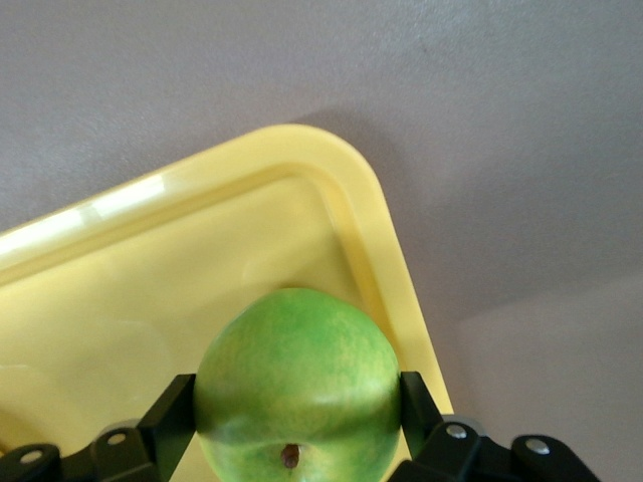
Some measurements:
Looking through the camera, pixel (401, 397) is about 14 centimeters away.
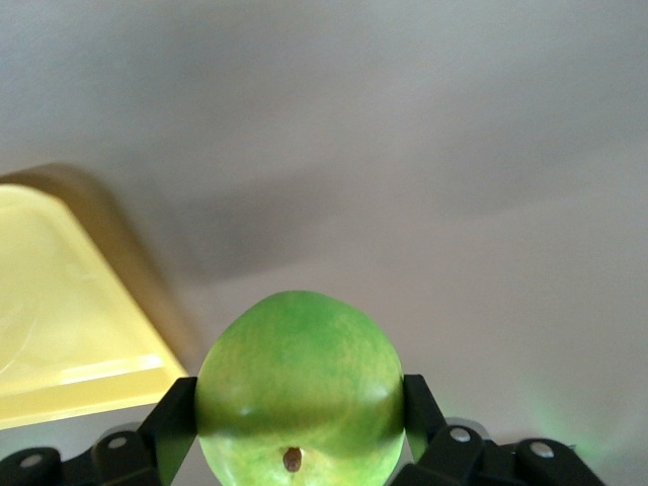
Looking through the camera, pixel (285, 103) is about 27 centimeters away.
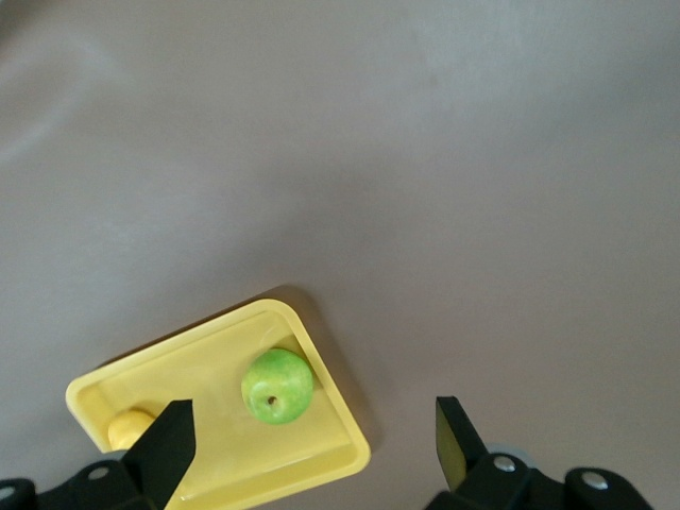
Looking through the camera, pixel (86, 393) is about 52 centimeters away.
